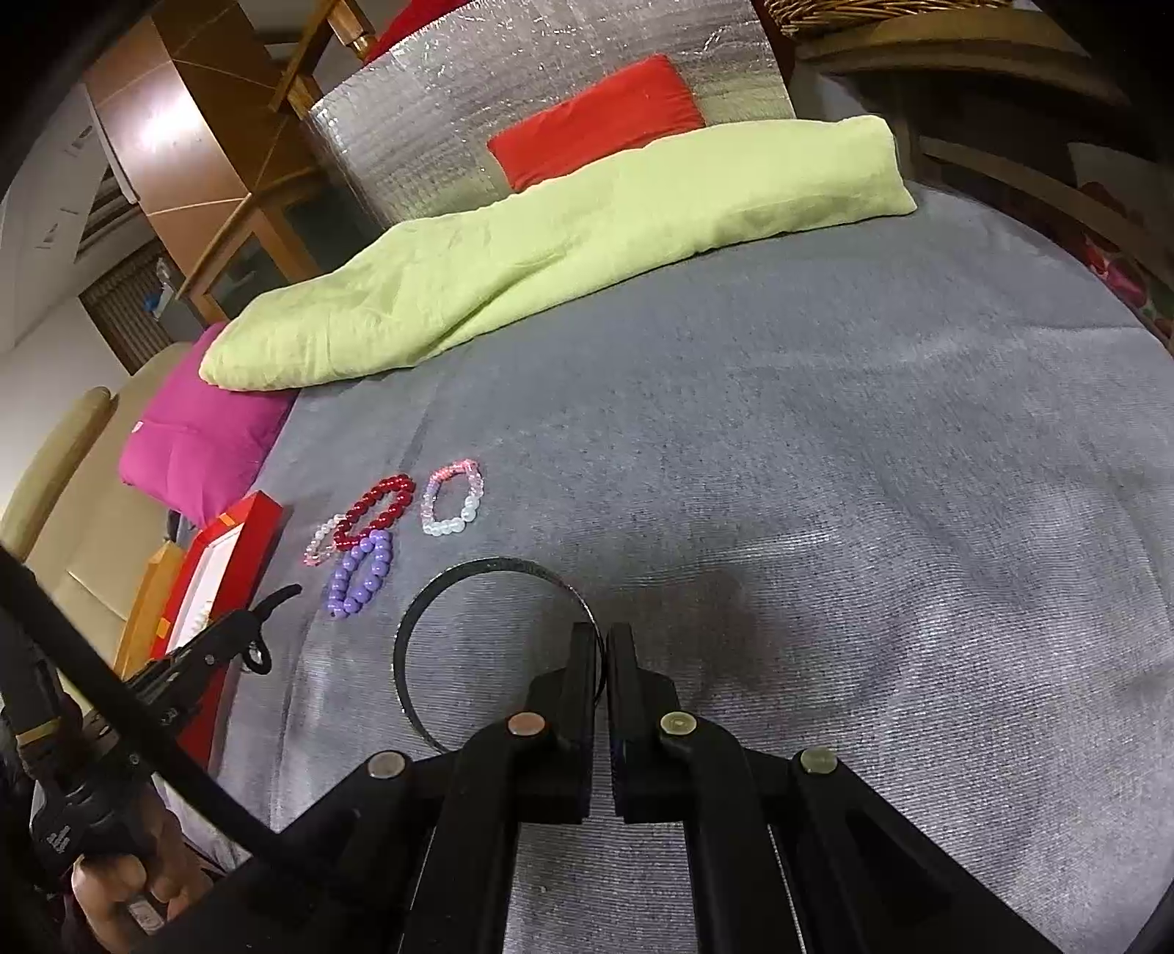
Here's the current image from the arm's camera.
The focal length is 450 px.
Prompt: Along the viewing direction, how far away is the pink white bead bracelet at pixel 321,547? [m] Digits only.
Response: 0.298

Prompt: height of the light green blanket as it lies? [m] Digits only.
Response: 0.159

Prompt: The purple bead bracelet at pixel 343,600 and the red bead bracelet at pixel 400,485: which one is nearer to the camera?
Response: purple bead bracelet

